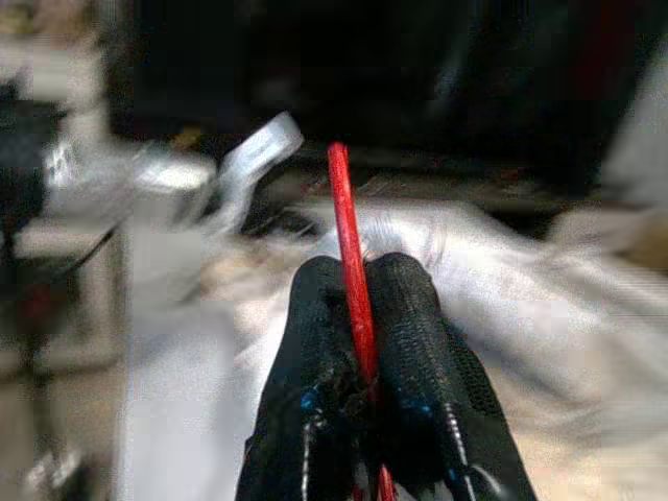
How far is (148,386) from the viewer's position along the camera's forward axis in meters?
0.285

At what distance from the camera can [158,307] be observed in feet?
1.164

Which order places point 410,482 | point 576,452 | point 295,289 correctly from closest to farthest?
point 410,482 < point 295,289 < point 576,452

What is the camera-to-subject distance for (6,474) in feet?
2.852

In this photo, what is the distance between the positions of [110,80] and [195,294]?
2.617 feet

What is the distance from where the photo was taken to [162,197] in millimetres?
342

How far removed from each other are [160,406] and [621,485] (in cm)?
29.0

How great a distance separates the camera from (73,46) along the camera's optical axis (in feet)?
2.899

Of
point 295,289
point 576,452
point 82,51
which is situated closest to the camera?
point 295,289

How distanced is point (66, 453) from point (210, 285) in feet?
2.715

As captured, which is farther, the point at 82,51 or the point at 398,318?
the point at 82,51

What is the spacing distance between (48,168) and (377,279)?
0.293 metres

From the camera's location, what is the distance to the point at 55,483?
0.871m

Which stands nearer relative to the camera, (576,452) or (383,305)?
(383,305)

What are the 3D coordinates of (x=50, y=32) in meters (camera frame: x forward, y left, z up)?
(0.866, 0.587, 0.433)

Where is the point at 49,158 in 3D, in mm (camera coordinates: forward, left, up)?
(282, 193, 58)

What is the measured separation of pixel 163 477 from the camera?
0.234 metres

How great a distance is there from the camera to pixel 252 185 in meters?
0.386

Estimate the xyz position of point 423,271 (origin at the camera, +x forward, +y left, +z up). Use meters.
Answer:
(0.083, -0.017, -0.005)

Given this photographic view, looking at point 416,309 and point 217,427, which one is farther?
point 217,427

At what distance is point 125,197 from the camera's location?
0.322m

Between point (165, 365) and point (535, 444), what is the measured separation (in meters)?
0.258

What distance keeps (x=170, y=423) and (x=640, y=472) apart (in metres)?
0.294
